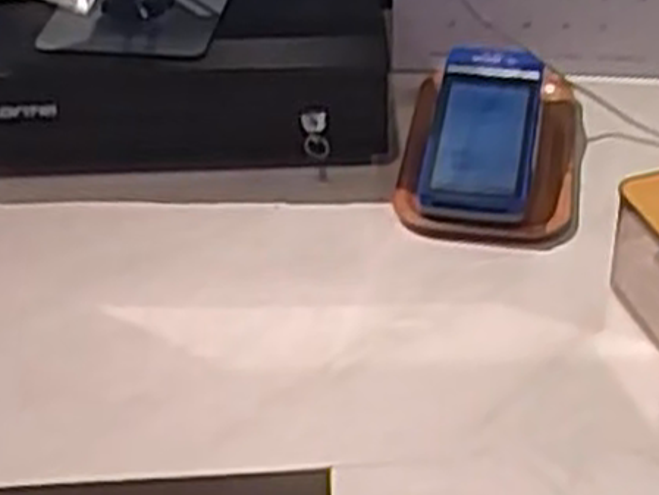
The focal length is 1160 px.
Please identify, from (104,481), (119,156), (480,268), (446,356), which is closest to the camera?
(104,481)

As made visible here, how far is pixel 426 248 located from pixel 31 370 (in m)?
0.29

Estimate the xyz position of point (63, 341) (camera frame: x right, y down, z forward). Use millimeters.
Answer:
(-177, 63, 792)

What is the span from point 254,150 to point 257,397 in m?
0.25

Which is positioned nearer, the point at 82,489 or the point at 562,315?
the point at 82,489

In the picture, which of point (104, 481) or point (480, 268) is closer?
point (104, 481)

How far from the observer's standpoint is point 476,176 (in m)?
0.86

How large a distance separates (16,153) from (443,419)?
424 mm

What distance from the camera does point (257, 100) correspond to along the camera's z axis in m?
0.90

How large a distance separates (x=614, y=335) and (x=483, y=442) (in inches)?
5.43

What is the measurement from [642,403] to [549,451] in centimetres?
7.6

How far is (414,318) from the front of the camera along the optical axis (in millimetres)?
795

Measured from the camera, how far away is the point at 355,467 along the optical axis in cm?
69.0

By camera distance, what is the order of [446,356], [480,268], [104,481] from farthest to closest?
1. [480,268]
2. [446,356]
3. [104,481]

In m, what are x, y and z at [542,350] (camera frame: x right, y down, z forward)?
(0.141, 0.068, 0.760)

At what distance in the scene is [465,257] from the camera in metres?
0.86

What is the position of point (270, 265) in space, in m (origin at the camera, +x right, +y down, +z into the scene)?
(-0.042, 0.013, 0.841)

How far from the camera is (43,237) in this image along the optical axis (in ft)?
2.89

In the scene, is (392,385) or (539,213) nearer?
(392,385)

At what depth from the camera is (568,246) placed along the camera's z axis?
85.7 cm

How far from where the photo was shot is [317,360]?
30.00 inches

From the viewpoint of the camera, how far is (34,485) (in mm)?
690

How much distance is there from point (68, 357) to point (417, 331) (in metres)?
0.23
